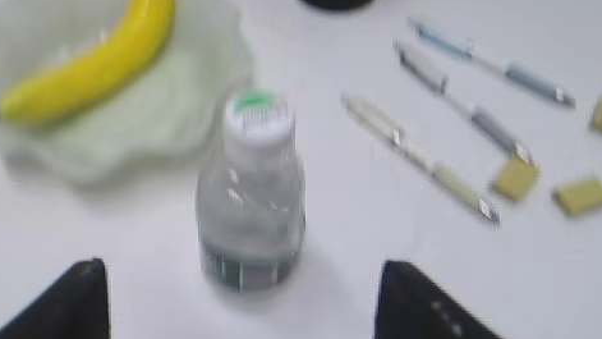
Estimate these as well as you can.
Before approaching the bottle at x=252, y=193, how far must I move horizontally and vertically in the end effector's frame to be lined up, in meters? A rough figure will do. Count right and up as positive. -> (0.01, -0.06)
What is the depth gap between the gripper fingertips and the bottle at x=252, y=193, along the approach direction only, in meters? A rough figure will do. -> 0.16
